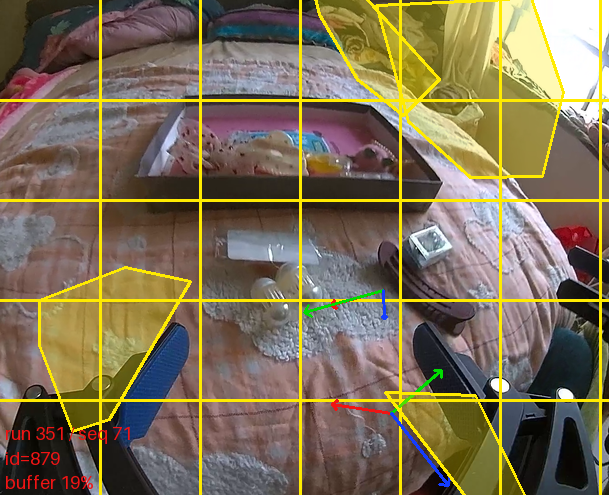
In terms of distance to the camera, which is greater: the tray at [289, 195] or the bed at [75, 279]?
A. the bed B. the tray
B
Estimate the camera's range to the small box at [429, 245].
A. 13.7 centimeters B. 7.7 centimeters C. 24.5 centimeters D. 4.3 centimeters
C
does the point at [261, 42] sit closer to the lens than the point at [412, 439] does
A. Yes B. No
B
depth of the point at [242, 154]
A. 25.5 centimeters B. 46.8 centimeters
A
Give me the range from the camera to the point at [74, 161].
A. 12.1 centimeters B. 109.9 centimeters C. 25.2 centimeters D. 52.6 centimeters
C
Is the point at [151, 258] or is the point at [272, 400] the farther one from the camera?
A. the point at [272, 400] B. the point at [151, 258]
B
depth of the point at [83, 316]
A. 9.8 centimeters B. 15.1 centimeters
B
